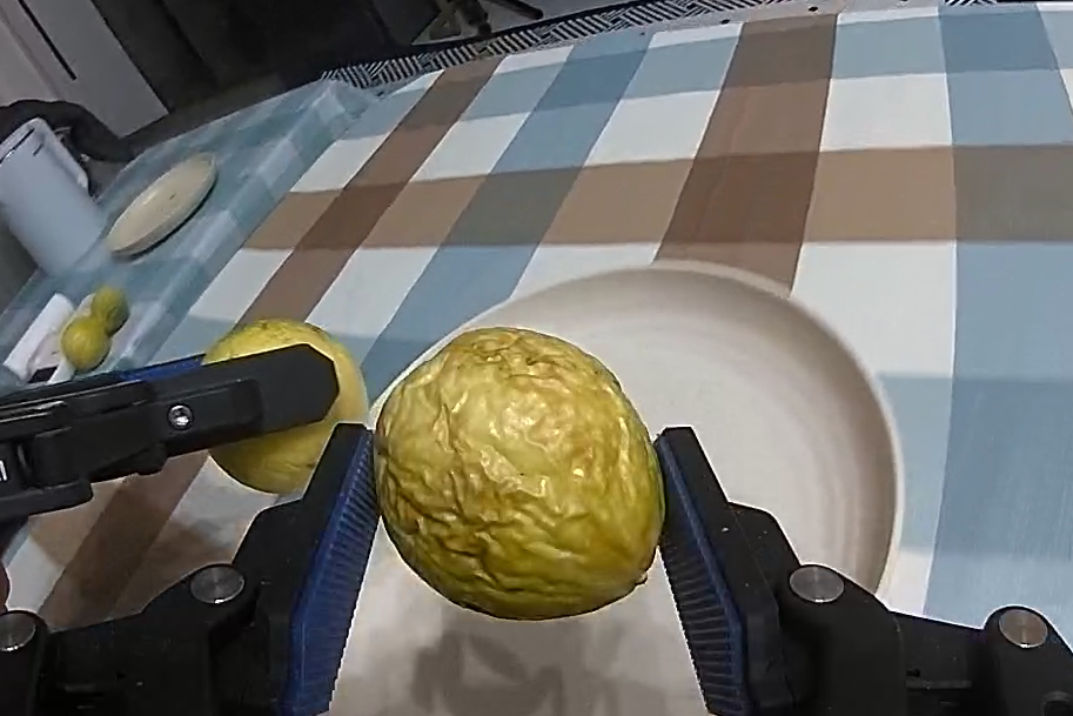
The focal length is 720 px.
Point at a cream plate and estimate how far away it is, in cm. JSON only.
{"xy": [182, 187], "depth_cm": 91.1}
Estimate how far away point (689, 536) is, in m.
0.09
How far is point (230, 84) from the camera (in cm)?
254.8
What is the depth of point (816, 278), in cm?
26.5
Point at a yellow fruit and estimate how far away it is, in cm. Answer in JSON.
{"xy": [515, 463], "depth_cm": 9.3}
